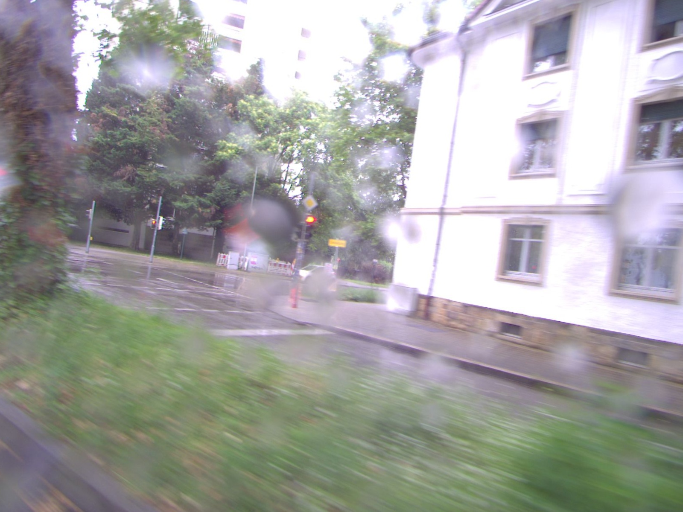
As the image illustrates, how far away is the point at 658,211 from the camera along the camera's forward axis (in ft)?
31.1

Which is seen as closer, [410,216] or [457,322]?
[457,322]

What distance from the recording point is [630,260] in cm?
1018

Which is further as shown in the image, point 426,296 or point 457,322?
point 426,296

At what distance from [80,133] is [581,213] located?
36.2 feet

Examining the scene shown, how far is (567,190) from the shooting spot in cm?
1122

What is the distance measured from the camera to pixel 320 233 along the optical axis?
39779 millimetres

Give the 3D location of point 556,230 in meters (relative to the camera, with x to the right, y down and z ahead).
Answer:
(5.92, -0.68, 11.30)

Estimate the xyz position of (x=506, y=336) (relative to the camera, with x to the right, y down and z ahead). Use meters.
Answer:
(4.86, 2.28, 12.06)

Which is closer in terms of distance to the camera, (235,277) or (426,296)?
(426,296)

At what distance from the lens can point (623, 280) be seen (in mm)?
10239

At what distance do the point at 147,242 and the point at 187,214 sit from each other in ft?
58.1

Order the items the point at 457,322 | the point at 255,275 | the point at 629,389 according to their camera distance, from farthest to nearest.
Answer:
the point at 255,275 > the point at 457,322 > the point at 629,389

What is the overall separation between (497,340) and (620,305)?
10.9 feet

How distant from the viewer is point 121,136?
1361 inches

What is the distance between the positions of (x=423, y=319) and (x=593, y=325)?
567 centimetres

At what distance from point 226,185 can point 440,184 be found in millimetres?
23214

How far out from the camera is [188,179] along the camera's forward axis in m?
33.8

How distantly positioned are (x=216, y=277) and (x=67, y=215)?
2803 cm

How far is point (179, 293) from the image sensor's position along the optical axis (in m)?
13.7

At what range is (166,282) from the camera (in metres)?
16.8

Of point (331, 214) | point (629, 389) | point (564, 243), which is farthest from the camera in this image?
point (331, 214)

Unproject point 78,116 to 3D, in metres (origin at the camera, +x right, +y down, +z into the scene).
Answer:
(-3.67, -1.88, 6.17)
